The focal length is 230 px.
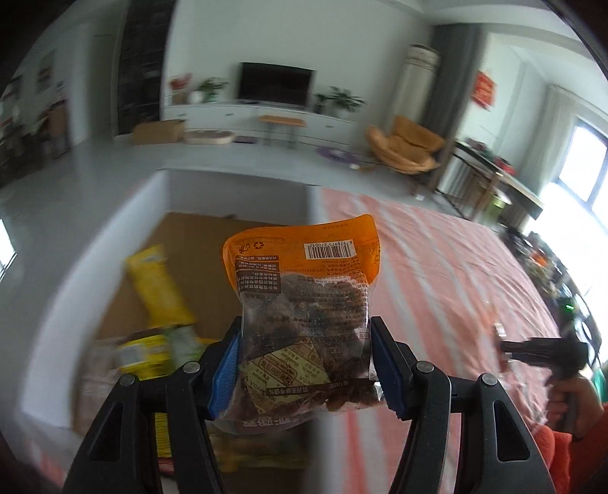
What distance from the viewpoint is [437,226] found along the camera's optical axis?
0.661 metres

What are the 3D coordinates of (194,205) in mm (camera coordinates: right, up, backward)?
(-200, 98, -374)

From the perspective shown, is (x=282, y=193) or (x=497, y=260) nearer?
(x=282, y=193)

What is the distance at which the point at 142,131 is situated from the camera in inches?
77.21

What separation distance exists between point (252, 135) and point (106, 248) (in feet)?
8.941

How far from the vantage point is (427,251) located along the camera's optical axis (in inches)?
21.37

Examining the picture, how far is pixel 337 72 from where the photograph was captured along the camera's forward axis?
2.220m

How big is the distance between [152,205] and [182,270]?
5.12 inches

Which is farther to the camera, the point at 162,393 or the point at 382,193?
the point at 382,193

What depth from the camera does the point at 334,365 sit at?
9.7 centimetres

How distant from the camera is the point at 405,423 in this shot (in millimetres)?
241

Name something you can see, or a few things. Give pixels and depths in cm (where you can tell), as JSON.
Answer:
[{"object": "yellow snack packet", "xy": [158, 285]}, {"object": "white-walled cardboard box", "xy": [125, 243], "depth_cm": 25.7}]

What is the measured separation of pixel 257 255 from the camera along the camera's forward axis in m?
0.117

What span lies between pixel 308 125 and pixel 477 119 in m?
2.085

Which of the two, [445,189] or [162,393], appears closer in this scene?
[162,393]

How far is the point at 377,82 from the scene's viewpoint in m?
2.280

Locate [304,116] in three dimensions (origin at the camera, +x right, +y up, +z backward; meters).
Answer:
(-0.033, 1.726, -2.441)

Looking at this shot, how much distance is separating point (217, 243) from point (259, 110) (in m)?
2.602
